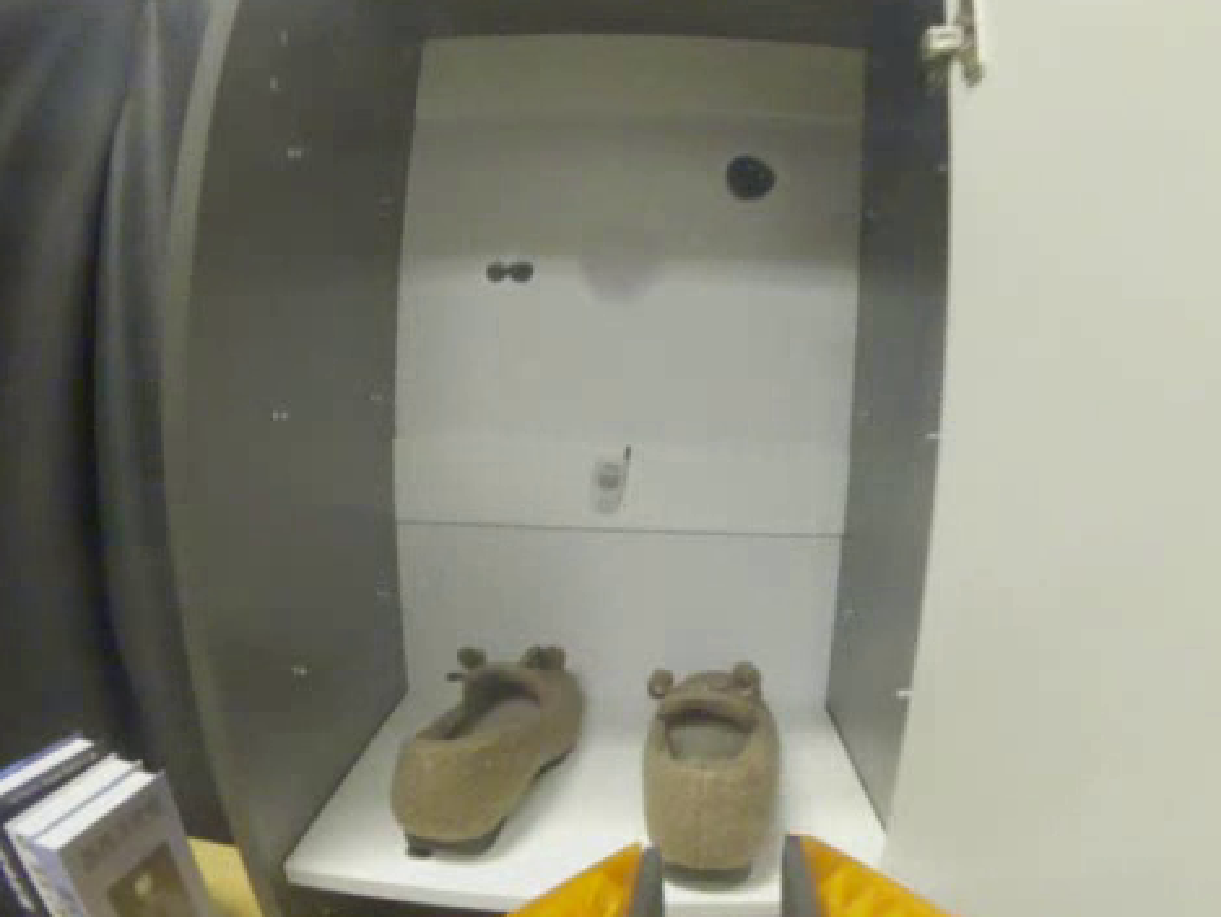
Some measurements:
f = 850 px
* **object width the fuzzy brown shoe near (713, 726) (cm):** 7.1
